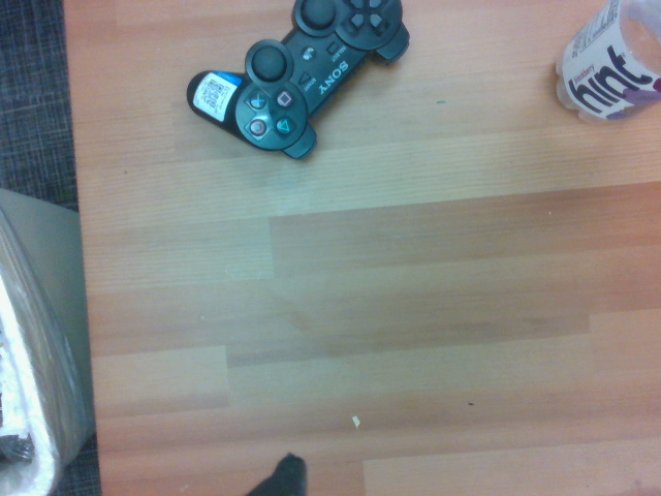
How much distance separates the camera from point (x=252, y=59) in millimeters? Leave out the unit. 400
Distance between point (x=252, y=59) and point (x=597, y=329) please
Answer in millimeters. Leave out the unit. 297
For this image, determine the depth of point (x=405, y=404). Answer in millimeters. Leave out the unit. 439
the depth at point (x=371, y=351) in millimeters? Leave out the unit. 440
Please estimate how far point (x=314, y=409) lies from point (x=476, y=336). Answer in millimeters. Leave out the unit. 125
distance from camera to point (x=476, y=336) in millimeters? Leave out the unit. 440
